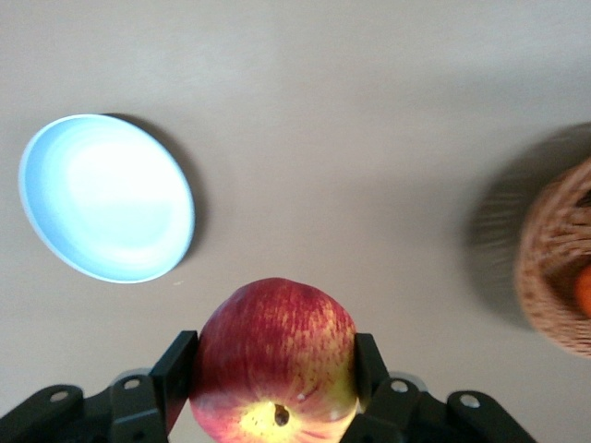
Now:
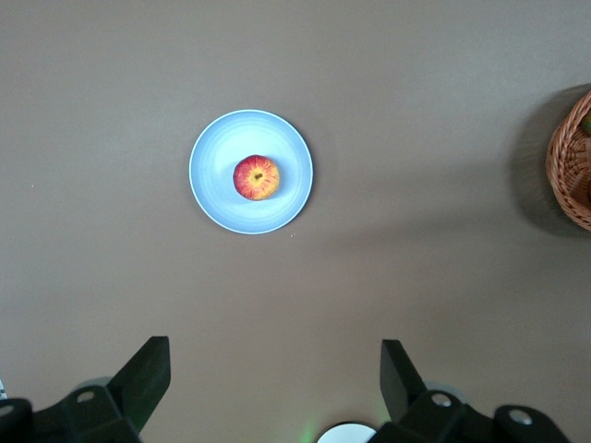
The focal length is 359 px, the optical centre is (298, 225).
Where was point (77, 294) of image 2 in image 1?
out of view
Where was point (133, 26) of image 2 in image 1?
out of view
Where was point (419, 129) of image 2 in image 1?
[340, 161]
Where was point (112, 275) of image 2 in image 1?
out of view
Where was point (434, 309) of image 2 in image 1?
hidden
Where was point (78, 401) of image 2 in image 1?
on the gripper
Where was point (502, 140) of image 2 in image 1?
[464, 191]
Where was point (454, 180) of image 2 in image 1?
[385, 238]
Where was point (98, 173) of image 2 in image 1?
out of view
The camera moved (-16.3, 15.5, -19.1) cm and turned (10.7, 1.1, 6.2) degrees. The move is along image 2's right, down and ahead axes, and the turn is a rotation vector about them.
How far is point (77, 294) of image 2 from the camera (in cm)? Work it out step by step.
Same point in image 1: out of view, so can't triangulate
Depth ≈ 65.0 cm
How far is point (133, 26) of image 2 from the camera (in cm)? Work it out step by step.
Same point in image 1: out of view, so can't triangulate
Depth ≈ 55.7 cm
